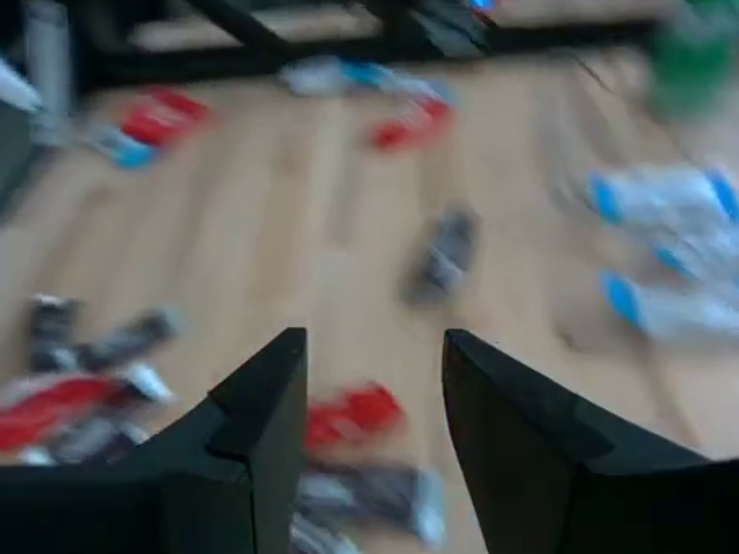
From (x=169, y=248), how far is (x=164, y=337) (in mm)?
93

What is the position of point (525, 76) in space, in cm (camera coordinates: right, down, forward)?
(16.0, -20.7, 54.8)

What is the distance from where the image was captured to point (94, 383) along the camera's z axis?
0.976ft

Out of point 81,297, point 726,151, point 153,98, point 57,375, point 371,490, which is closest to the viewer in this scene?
point 371,490

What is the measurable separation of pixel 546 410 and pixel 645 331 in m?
0.284

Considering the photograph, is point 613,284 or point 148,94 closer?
point 613,284

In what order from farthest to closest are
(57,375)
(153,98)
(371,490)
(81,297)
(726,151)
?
(153,98)
(726,151)
(81,297)
(57,375)
(371,490)

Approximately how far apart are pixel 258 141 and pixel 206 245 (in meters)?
0.147

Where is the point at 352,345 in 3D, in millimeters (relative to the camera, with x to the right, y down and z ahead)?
(-11, 43, 329)

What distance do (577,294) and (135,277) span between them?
0.310 meters

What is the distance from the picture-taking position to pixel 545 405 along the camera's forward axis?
0.075 meters

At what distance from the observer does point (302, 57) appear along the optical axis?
578 mm

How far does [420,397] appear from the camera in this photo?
301 millimetres

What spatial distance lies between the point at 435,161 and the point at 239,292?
0.676 ft

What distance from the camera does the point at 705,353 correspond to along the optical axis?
31.0cm

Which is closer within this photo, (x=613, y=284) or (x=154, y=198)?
(x=613, y=284)

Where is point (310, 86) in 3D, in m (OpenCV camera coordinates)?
(-0.063, -0.202, 0.551)

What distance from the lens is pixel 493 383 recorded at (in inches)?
3.25

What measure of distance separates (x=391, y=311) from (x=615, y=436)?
278mm

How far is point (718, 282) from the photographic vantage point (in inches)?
12.90

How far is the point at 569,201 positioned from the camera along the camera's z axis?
1.340 feet

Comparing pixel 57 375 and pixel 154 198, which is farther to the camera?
pixel 154 198

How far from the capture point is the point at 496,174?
17.30 inches
